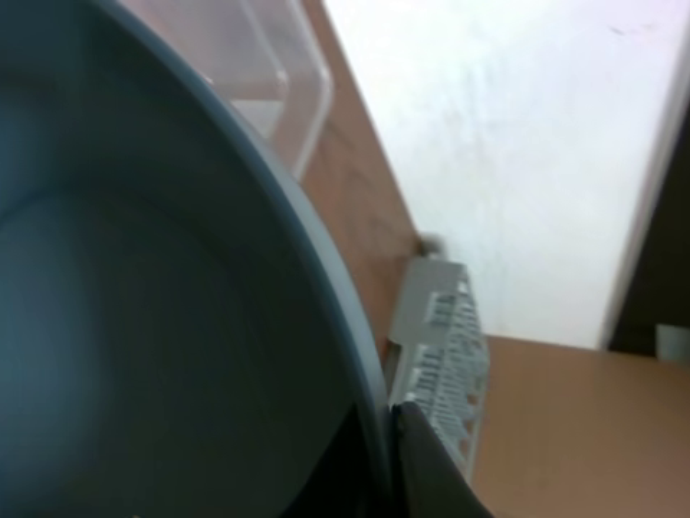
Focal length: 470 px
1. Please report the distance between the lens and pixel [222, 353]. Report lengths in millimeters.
around 126 mm
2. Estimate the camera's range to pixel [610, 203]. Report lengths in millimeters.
around 650 mm
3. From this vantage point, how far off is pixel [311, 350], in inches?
around 4.3 in
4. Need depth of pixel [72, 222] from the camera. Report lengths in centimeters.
around 13.5 cm
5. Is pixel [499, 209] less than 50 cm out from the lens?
no
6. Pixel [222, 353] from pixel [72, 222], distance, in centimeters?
around 5.6 cm
